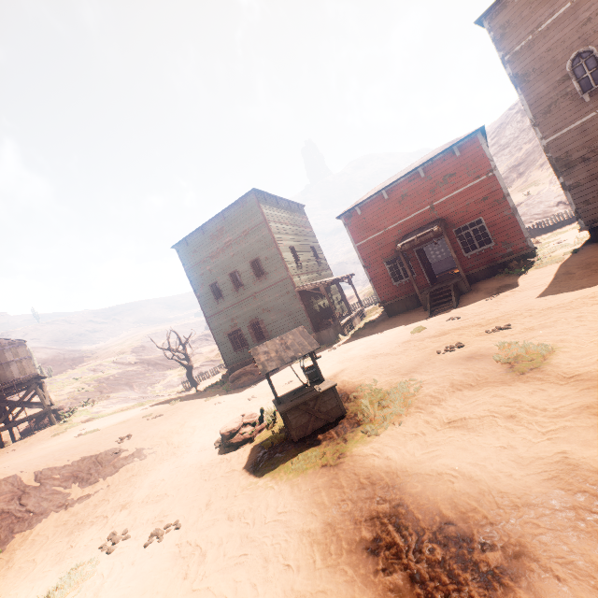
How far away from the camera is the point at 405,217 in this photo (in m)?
16.8

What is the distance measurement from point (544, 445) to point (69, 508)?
11918mm

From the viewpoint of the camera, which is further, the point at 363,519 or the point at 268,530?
the point at 268,530

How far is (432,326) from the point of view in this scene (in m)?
11.8

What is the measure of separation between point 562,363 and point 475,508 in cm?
344

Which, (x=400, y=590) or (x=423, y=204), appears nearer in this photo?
(x=400, y=590)

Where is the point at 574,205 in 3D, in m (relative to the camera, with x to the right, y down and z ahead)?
(11.69, -3.99, 12.70)

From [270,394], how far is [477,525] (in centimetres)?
1033

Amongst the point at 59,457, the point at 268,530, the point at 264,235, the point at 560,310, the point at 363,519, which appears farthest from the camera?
the point at 264,235

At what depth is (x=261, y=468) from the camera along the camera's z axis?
6.45m

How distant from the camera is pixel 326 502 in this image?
446 cm

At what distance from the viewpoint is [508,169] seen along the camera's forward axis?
143 ft

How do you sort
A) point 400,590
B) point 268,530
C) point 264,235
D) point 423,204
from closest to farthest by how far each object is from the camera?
point 400,590
point 268,530
point 423,204
point 264,235

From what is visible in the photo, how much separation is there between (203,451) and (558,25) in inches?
788

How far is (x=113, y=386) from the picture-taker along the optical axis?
33.7 meters

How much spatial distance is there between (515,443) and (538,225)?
1192 inches

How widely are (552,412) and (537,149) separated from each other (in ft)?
167

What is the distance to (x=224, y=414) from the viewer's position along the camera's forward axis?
12.2 m

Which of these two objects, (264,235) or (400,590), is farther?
(264,235)

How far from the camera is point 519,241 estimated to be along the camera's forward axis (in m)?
14.2

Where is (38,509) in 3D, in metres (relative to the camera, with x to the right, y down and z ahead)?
(-7.69, 6.23, 8.84)

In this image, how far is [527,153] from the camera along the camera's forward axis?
4194cm

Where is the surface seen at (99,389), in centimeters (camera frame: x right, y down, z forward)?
(-2175, 983, 3259)
